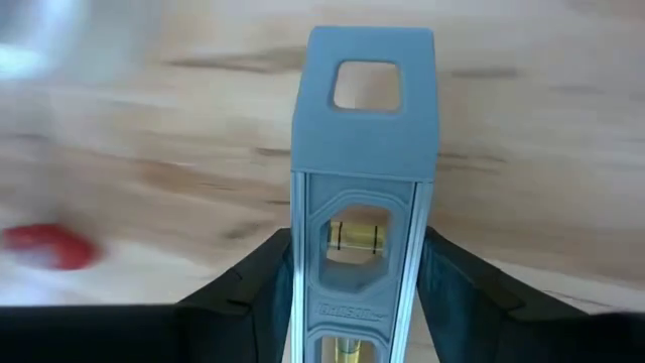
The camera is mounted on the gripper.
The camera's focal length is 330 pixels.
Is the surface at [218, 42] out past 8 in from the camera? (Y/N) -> N
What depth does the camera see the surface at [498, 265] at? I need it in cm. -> approx. 12.8 cm
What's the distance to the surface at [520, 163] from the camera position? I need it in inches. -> approx. 4.6 in
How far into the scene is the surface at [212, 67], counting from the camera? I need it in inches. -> approx. 5.8 in
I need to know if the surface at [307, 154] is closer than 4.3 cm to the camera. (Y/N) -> N
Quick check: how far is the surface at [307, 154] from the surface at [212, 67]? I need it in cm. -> approx. 9.0 cm
